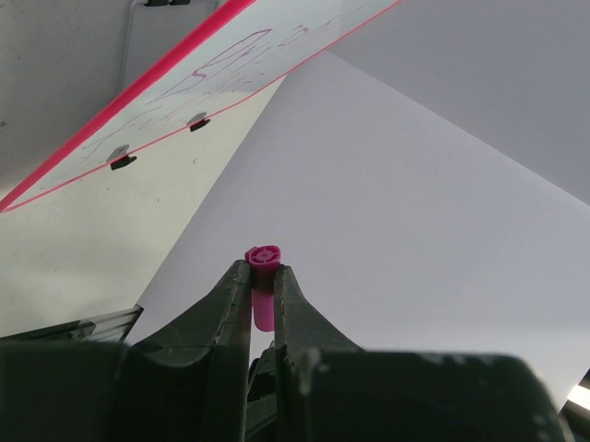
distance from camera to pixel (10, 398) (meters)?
Around 0.030 m
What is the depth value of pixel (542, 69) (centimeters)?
Around 64.9 cm
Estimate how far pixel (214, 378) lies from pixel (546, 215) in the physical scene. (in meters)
Around 1.025 m
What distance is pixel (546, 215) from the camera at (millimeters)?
Around 908 mm
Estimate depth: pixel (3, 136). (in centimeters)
Around 29.7 cm
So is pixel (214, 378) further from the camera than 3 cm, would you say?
Yep
